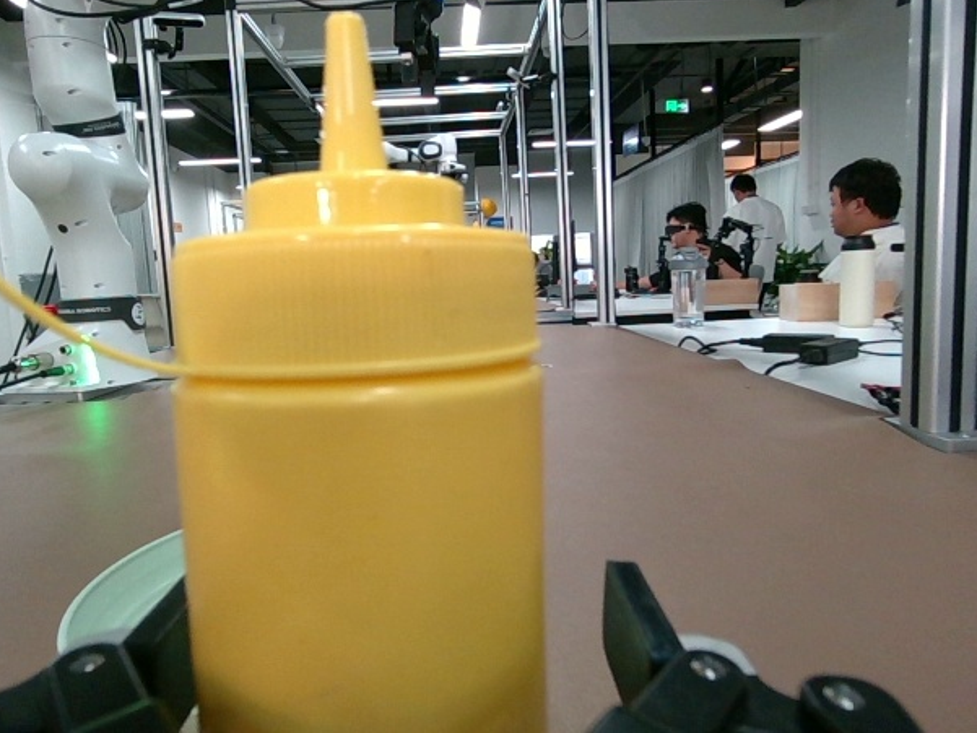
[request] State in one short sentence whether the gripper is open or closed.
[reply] The gripper is open, with its two black jaws spread apart.
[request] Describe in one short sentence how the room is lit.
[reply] The room is lit by bright white ceiling lights.
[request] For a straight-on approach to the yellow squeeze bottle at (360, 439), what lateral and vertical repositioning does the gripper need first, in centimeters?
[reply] 0.5 cm to the left; 5.5 cm up
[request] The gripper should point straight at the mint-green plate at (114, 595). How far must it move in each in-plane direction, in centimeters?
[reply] 14.8 cm to the left; 6.7 cm down
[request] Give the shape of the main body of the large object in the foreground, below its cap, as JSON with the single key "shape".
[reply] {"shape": "cylindrical"}
